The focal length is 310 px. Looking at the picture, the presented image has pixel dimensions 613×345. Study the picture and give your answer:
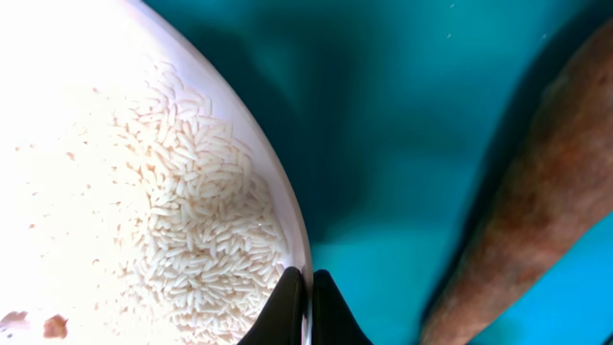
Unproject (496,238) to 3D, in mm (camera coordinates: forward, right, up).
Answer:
(85, 52, -18)

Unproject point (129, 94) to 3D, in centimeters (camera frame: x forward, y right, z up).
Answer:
(8.9, -5.1, 2.3)

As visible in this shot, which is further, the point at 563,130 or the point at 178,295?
the point at 178,295

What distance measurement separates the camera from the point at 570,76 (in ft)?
0.232

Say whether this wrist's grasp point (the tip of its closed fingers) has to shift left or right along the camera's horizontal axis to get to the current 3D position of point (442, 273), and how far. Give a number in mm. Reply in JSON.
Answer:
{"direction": "right", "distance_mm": 48}

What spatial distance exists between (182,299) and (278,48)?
0.287ft

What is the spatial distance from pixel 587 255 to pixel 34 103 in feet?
0.585

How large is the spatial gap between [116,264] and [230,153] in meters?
0.057

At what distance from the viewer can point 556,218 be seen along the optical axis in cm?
7.4

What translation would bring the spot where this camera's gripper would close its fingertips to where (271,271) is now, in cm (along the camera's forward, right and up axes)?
(0.8, -1.1, 0.1)

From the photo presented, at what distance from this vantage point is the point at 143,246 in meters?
0.103

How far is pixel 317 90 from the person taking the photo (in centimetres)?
8.8

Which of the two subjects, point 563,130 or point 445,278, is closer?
point 563,130

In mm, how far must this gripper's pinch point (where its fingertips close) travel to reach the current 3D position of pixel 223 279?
29

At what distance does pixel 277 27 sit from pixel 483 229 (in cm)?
8.2

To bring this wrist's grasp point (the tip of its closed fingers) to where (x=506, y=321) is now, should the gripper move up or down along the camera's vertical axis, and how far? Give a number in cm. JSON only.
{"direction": "down", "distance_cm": 2.1}

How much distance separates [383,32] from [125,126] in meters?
0.078

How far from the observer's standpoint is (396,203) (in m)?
0.099

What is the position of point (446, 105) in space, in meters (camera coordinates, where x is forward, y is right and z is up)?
(0.086, 0.039, 0.019)

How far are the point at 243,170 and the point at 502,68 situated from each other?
0.253 feet

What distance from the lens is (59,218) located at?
0.102 meters

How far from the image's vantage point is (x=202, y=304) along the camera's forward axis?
4.20 inches

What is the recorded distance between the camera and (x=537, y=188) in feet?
0.246

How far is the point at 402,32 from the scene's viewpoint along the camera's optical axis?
0.263 feet
